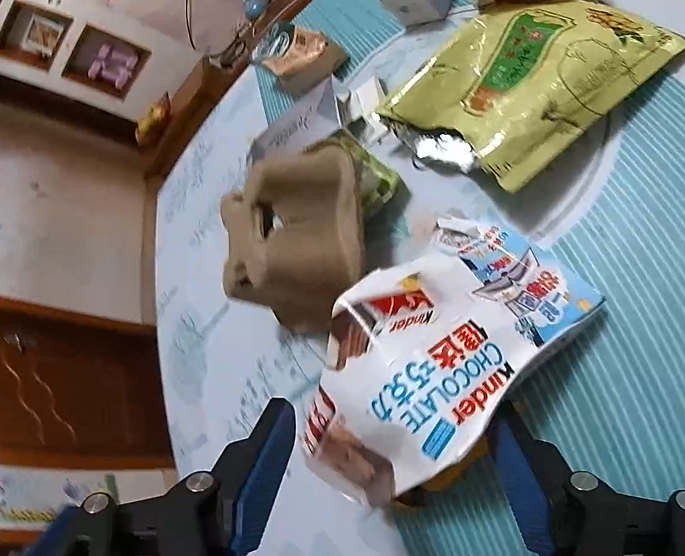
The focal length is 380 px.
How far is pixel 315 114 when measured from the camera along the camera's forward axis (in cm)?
24.1

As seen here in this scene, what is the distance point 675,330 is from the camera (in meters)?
0.095

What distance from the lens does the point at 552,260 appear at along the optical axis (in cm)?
12.3

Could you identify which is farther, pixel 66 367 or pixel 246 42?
pixel 66 367

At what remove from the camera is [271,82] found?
0.358 m

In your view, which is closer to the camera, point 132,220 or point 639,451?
point 639,451

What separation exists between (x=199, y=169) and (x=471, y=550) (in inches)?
17.84

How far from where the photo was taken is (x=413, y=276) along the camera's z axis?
122 mm

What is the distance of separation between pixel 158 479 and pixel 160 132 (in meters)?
1.743

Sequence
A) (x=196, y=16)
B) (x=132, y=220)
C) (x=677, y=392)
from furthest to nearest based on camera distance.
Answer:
(x=132, y=220) → (x=196, y=16) → (x=677, y=392)

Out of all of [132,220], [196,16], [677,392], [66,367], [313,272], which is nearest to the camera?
[677,392]

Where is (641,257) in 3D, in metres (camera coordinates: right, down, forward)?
(0.110, -0.011, 0.110)

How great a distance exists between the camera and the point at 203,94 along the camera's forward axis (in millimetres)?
1320

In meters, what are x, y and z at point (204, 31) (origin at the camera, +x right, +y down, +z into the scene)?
(-0.723, -1.238, 1.518)

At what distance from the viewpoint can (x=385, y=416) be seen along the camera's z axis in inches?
4.01

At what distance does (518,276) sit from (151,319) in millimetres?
2640

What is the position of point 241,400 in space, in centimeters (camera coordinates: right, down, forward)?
(-7.4, 8.5, 25.5)

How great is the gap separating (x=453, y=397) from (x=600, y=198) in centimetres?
10.3

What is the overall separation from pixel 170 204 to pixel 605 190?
493 mm

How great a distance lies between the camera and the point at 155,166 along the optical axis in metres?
1.487

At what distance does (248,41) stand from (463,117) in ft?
5.500

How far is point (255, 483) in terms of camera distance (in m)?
0.077

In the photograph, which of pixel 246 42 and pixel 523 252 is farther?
pixel 246 42
